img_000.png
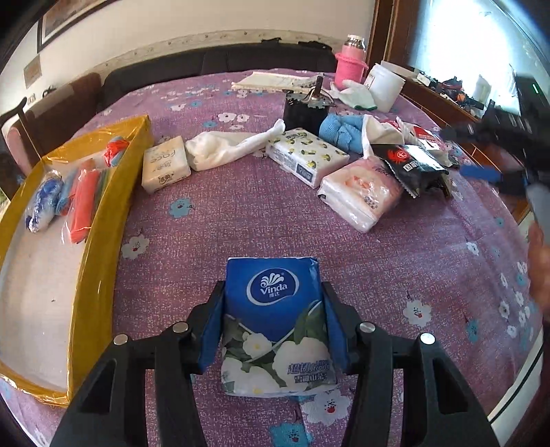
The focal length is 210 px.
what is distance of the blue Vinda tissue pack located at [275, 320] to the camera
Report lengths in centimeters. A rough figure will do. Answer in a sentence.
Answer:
The distance between the lens and the blue Vinda tissue pack located at [275, 320] is 9 cm.
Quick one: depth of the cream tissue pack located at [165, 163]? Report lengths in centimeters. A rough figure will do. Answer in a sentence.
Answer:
The cream tissue pack located at [165, 163] has a depth from the camera of 17 cm.
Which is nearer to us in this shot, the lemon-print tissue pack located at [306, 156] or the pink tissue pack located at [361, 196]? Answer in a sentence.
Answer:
Comparing the lemon-print tissue pack located at [306, 156] with the pink tissue pack located at [361, 196], the nearer to the camera is the pink tissue pack.
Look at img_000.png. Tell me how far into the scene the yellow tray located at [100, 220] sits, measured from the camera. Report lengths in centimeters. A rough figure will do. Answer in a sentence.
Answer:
Looking through the camera, the yellow tray located at [100, 220] is about 11 cm away.
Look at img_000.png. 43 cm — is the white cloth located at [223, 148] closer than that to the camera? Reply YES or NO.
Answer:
YES.
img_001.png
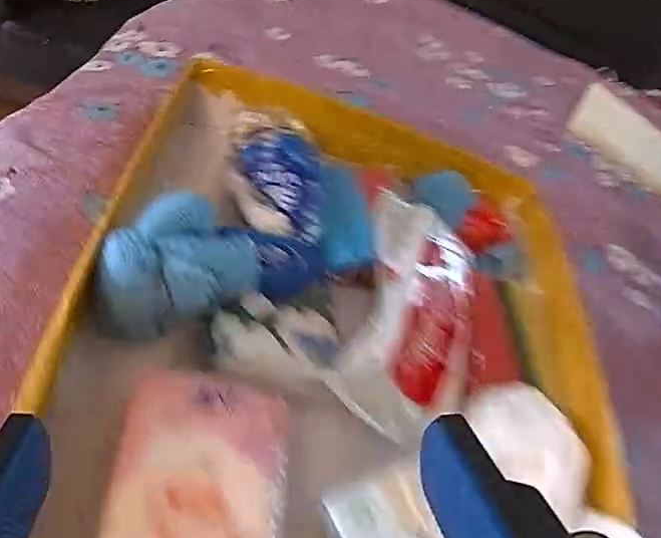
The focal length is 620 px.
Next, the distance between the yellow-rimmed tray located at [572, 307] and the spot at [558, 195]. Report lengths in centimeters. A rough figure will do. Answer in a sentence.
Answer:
The distance of the yellow-rimmed tray located at [572, 307] from the spot at [558, 195] is about 19 cm.
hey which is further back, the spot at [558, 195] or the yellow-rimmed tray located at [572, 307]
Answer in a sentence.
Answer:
Checking the spot at [558, 195] against the yellow-rimmed tray located at [572, 307], the farther from the camera turns out to be the spot at [558, 195].
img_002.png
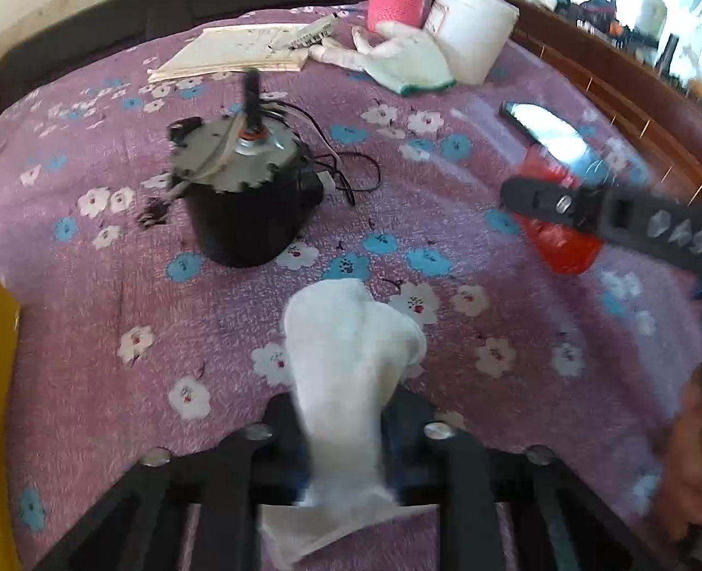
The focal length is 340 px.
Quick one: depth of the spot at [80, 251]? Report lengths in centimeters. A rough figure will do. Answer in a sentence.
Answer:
In this image, the depth of the spot at [80, 251] is roughly 15 cm.
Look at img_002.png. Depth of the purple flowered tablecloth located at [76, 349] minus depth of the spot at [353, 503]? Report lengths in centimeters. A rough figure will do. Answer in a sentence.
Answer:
The depth of the purple flowered tablecloth located at [76, 349] exceeds that of the spot at [353, 503] by 4 cm.
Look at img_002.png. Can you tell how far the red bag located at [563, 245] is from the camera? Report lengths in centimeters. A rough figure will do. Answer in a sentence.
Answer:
In camera coordinates, the red bag located at [563, 245] has a depth of 13 cm.
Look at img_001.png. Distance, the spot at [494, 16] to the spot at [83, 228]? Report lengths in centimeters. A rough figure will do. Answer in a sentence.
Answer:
Measured in 3D, the distance from the spot at [494, 16] to the spot at [83, 228] is 150 cm.
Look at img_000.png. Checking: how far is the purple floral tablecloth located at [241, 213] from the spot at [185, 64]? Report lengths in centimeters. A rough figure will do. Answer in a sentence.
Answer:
The purple floral tablecloth located at [241, 213] and the spot at [185, 64] are 154 cm apart.
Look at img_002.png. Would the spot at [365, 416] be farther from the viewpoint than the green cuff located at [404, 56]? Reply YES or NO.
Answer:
NO.
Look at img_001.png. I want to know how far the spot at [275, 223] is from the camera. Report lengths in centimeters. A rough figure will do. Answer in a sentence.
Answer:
The distance between the lens and the spot at [275, 223] is 29 cm.
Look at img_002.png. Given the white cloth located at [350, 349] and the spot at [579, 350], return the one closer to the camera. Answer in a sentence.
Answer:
Checking the white cloth located at [350, 349] against the spot at [579, 350], the one with less depth is the white cloth located at [350, 349].
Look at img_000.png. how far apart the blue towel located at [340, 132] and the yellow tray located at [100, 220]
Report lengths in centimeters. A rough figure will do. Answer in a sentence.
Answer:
Measured in 3D, the distance from the blue towel located at [340, 132] to the yellow tray located at [100, 220] is 24 cm.
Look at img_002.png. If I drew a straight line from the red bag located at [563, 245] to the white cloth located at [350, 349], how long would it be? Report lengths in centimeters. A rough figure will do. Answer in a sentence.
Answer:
The red bag located at [563, 245] and the white cloth located at [350, 349] sit about 11 cm from each other.
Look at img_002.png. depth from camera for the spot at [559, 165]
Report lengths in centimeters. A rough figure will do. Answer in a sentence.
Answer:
The camera sees the spot at [559, 165] at a depth of 14 cm.
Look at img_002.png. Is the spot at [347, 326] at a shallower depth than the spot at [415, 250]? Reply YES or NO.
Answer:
YES.
